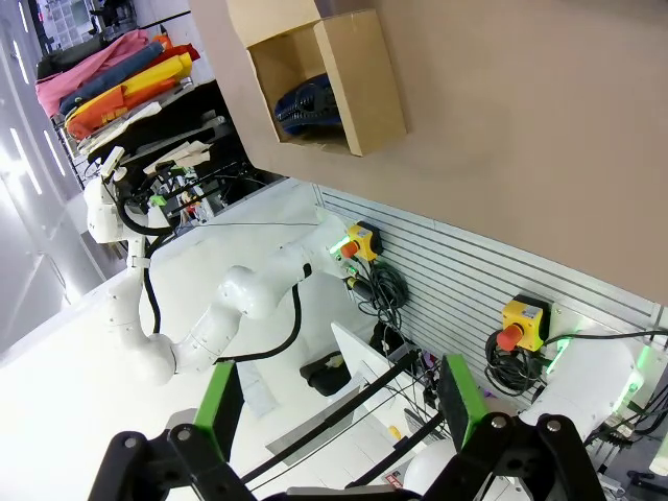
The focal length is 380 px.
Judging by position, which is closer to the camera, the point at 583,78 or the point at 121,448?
the point at 121,448

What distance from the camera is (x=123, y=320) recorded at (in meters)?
0.82

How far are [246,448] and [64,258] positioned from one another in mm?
3521

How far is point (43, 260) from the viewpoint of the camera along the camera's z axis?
10.739ft

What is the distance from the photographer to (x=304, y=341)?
99.55 inches

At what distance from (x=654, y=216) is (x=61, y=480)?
302.9 cm

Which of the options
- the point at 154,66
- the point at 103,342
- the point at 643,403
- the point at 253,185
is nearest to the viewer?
the point at 643,403

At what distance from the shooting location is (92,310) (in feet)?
5.67

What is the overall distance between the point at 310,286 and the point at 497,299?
1.74 meters

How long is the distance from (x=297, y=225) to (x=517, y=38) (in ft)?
6.62

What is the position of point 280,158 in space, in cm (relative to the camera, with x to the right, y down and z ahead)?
(-13.6, -24.7, 90.9)

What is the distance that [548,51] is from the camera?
26.8cm

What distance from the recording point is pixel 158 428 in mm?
2067

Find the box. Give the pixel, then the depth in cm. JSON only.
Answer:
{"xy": [363, 90], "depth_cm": 43.7}

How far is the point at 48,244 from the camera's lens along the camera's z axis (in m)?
3.65

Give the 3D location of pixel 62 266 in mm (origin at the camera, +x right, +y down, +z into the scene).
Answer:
(-3358, 106, 3815)

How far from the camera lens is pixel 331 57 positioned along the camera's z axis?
400 mm

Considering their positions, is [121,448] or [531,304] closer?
[121,448]
